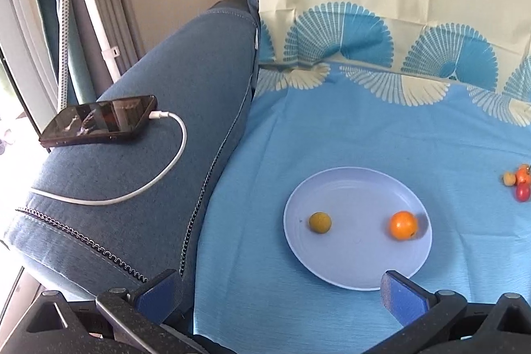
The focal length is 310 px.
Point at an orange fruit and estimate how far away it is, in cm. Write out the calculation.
Position in the image: (403, 225)
Edges: (401, 211), (405, 240)
Size in the image = √((405 - 401)² + (240 - 211)²) = 29 px
Real size ≈ 3.6 cm
Depth = focal length · real size / size in the image = 310 · 3.6 / 29 = 38.5 cm
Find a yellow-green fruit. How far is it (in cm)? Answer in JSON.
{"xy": [320, 222], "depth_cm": 37.3}
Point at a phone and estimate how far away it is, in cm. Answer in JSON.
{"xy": [99, 121], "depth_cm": 29.2}
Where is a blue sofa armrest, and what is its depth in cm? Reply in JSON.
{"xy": [161, 155], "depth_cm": 29.5}
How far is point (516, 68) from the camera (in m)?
0.546
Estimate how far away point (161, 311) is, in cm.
11.1
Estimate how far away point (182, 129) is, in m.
0.318
